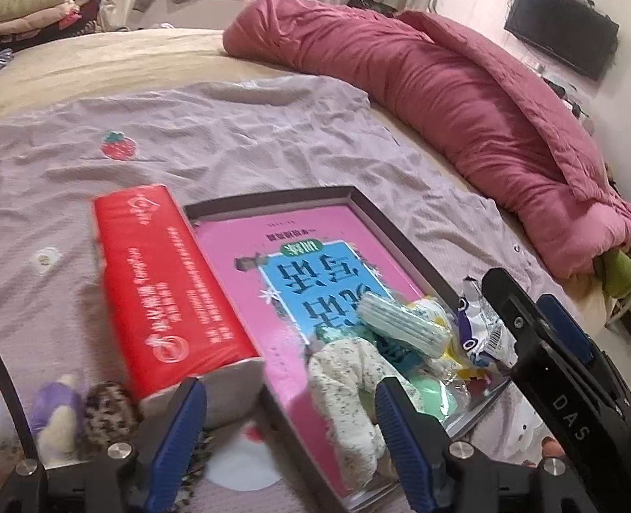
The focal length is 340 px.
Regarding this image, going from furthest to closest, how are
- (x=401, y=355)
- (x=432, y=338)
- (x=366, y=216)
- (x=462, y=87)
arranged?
(x=462, y=87)
(x=366, y=216)
(x=401, y=355)
(x=432, y=338)

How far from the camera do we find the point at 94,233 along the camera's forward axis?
8.05 inches

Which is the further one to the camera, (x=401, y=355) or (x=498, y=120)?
(x=498, y=120)

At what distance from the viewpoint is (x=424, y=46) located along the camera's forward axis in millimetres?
734

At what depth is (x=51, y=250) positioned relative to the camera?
0.269 m

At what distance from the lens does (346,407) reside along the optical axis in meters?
0.189

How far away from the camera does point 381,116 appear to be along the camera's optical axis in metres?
0.832

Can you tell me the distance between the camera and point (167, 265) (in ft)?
0.642

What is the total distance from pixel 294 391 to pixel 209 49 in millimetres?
1208

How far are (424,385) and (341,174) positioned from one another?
349 millimetres

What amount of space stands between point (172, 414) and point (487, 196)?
717mm

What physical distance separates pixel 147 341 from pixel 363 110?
0.759 m

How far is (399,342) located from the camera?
263mm

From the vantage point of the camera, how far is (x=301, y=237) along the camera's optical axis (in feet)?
1.224

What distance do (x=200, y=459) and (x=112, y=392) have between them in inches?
2.58

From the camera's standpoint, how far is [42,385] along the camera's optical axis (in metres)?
0.182

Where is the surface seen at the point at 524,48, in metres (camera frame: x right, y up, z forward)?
(1.500, 1.524, 1.746)

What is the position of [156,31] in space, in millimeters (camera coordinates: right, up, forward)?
(-697, 1065, 1187)

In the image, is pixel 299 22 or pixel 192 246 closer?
pixel 192 246

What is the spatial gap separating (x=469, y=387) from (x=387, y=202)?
0.264 m

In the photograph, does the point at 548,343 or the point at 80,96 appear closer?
the point at 548,343

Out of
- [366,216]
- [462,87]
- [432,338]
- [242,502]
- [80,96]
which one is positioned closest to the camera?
[242,502]

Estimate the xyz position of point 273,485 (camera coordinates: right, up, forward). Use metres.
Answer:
(-0.026, -0.151, 0.187)
